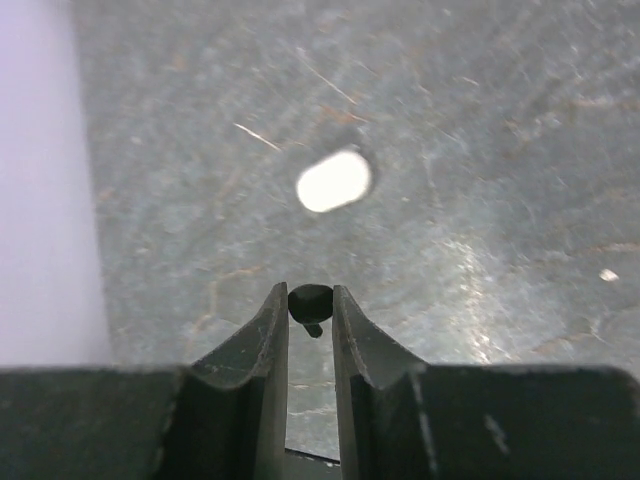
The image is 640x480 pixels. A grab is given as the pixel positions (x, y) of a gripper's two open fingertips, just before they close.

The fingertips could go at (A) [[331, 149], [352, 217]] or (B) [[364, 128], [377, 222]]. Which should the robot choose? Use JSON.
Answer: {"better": "A", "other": "slips"}

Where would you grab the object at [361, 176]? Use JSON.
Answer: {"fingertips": [[330, 149], [347, 218]]}

